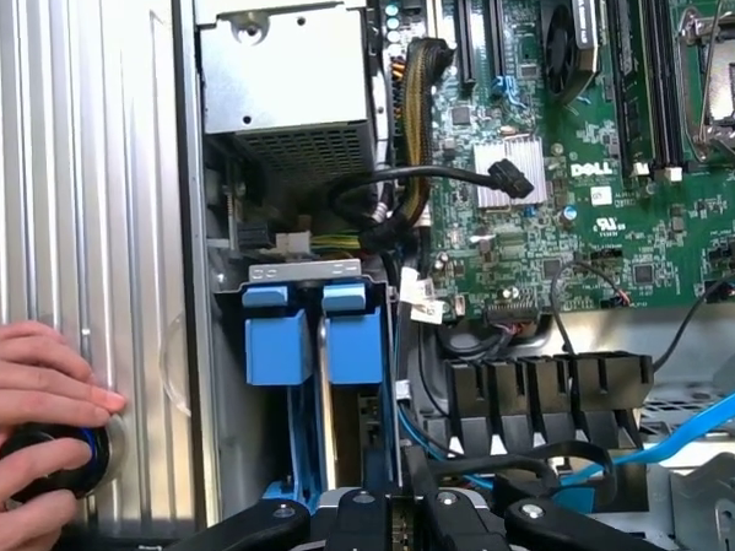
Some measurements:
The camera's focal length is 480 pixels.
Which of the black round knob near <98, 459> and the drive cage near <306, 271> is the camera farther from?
The farther one is the black round knob.
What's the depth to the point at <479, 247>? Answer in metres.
Roughly 0.322 metres from the viewpoint.
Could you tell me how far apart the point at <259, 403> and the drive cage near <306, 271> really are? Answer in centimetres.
Close to 8.2 centimetres.
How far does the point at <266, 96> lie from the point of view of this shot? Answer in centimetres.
It's about 18.3 centimetres away.
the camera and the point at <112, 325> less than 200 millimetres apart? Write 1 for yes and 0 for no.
0
